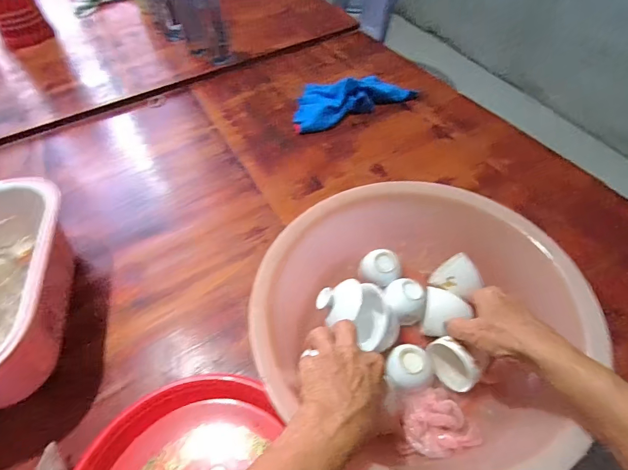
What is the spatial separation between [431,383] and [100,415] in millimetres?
376

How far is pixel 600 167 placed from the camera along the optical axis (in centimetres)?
137.9

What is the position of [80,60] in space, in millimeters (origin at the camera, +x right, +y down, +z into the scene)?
(-658, -493, 1081)

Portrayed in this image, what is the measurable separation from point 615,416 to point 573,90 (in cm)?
144.1

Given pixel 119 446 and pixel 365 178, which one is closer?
pixel 119 446

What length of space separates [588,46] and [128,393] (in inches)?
61.39

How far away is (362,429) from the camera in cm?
28.3

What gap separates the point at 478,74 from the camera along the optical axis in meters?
1.75

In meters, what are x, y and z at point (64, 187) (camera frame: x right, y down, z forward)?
(-0.421, -0.080, 0.648)

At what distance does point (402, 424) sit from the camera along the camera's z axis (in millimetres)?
388

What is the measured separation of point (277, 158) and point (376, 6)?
0.92 m

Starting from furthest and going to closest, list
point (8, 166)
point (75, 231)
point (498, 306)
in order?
point (8, 166), point (75, 231), point (498, 306)

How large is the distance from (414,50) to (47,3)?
161.5 cm

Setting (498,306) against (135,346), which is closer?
(498,306)

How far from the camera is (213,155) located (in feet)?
2.33

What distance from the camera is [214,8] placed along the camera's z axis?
85.3 cm

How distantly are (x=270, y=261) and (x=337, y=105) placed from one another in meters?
0.43

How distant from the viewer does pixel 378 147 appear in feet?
2.27

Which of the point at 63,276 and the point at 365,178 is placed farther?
the point at 365,178

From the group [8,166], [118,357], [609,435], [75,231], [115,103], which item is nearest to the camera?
[609,435]

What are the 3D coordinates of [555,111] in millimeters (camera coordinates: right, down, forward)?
(919, -469, 1460)

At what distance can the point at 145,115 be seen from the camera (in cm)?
79.2

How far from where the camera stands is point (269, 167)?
0.68m
